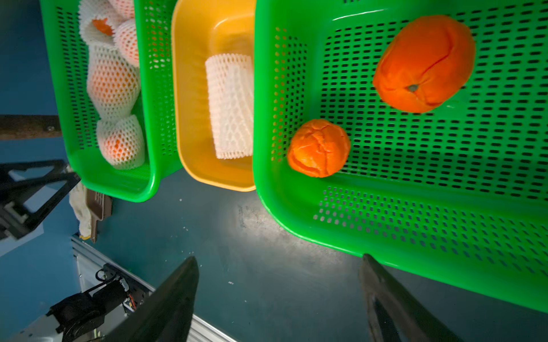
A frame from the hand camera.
Between the yellow tub and the orange at (318, 152), the more distant from the lens is the yellow tub.
The width across the orange at (318, 152) works out to 6.2 cm.
